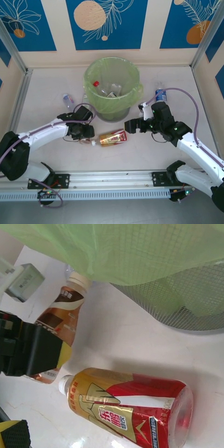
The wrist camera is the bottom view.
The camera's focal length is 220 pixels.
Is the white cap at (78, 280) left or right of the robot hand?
left
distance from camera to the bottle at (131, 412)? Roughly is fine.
204 millimeters
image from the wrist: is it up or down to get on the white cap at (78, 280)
up
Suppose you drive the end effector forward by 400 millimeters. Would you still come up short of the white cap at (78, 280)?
no
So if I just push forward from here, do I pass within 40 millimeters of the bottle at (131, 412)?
no
